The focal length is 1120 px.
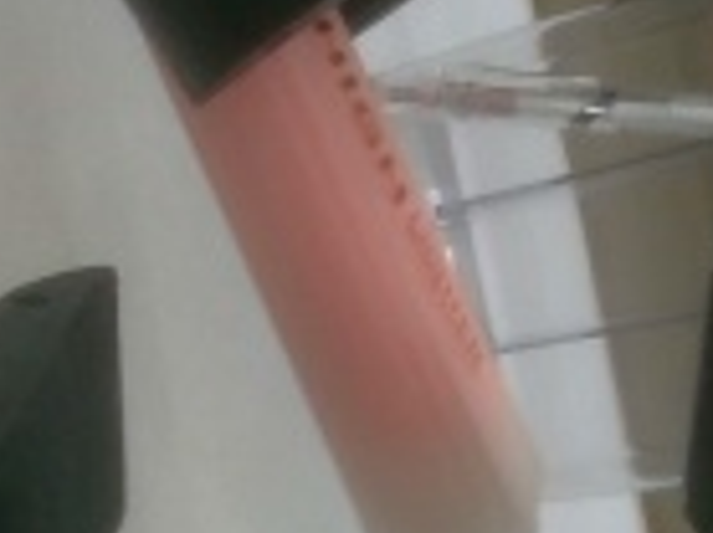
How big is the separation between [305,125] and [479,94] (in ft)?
0.706

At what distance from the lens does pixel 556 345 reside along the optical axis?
30.0cm

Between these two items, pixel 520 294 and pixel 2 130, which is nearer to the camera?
pixel 2 130

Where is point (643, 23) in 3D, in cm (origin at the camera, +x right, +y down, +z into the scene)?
(7.2, -6.1, 28.3)

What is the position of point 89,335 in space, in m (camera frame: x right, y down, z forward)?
(-0.022, 0.006, 0.092)

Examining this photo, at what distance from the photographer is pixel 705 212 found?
0.280 metres

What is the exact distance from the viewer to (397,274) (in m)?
0.099

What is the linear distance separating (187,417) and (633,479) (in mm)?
137

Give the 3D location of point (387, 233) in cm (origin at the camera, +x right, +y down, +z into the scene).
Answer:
(0.3, -0.3, 9.8)

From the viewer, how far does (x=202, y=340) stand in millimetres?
221

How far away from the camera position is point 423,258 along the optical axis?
0.101 metres

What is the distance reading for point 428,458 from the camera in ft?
0.328

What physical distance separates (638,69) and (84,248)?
156mm

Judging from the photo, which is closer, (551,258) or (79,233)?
(79,233)

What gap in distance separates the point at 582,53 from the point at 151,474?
16.2 cm

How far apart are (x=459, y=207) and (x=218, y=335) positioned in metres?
0.104

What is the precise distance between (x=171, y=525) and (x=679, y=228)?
152 millimetres

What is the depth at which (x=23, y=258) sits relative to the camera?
7.07 inches

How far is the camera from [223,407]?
0.222 m

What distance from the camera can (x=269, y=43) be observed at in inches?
3.43
